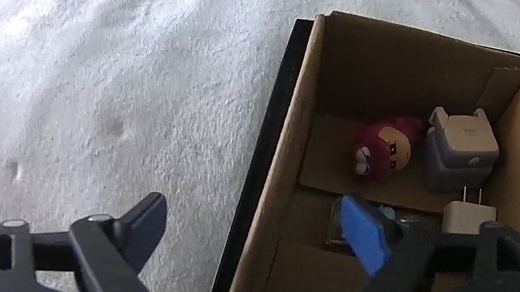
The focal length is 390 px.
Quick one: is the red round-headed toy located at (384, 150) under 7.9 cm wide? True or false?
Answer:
true
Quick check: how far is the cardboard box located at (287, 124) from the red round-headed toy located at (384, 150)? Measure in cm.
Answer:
roughly 8.8 cm
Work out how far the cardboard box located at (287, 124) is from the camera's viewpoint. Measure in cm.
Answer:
roughly 18.9 cm
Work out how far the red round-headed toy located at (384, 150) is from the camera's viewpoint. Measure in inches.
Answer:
roughly 9.5 in
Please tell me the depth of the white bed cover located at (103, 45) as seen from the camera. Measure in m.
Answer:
roughly 0.411 m
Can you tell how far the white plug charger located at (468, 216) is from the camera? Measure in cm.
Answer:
roughly 21.7 cm
